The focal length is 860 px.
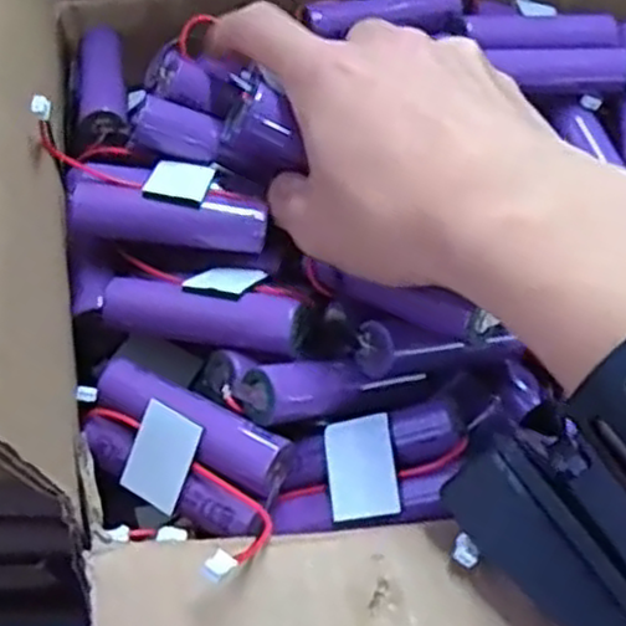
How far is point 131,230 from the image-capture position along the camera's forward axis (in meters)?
0.284

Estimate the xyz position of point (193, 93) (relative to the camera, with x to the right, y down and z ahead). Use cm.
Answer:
(-4.4, -8.1, 30.7)

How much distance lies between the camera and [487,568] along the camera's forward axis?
0.767 ft

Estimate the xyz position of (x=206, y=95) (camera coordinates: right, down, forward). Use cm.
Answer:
(-4.0, -8.1, 31.0)

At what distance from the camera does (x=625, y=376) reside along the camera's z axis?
18.4 cm

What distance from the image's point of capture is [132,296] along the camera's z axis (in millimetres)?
279

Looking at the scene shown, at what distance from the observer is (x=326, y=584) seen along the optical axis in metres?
0.231

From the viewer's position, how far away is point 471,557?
230mm

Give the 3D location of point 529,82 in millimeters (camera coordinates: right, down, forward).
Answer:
(83, -90, 338)

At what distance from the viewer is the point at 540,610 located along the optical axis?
8.89 inches

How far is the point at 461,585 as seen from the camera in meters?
0.235

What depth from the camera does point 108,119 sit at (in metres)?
0.313
